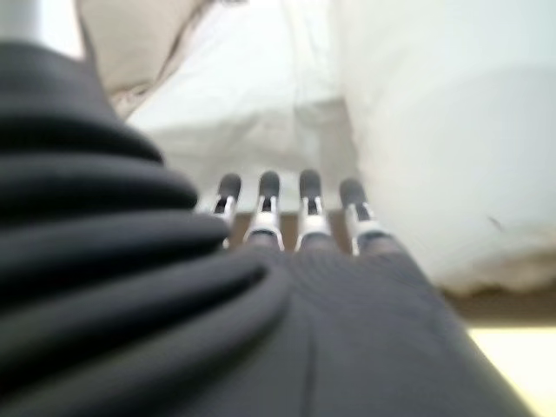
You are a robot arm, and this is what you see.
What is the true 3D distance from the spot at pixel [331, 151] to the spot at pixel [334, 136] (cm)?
1.7 centimetres
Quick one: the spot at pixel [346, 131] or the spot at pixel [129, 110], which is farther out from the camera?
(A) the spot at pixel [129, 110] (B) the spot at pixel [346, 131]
(A)
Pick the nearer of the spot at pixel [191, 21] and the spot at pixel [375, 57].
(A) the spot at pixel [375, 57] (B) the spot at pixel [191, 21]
(A)
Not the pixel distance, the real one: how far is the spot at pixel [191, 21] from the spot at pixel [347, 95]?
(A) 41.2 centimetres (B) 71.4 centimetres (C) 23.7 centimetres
(A)
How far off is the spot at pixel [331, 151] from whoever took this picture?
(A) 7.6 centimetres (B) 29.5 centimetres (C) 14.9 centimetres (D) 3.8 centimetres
(B)
